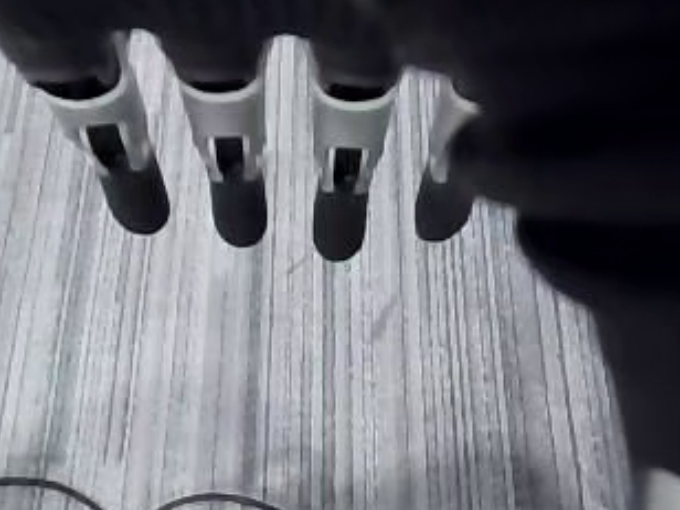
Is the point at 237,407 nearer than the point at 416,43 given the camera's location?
No

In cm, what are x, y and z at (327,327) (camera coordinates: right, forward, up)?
(-1.1, 58.6, -6.4)

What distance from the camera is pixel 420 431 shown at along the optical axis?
53.0 centimetres

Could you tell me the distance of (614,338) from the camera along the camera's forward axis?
7.3 cm

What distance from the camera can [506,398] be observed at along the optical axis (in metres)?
0.531

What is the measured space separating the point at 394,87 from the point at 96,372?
54.2 centimetres

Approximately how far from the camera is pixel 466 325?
0.565 m

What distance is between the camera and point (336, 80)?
0.429 ft

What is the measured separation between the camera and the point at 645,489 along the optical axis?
0.280 feet

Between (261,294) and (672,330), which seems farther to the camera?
(261,294)

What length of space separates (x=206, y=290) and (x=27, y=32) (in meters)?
0.555

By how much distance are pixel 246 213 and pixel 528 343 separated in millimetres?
420

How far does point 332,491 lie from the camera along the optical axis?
520mm

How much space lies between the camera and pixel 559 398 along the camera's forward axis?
1.717 feet

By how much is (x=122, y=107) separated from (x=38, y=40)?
3.8cm

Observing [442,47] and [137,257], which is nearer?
[442,47]

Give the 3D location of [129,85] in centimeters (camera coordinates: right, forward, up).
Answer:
(-3.5, 11.5, 2.8)

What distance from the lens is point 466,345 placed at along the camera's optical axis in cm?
55.7

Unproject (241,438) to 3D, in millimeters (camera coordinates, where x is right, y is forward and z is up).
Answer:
(-85, 553, -156)

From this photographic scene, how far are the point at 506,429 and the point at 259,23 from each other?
0.494 m

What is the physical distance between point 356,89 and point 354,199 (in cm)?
5.1
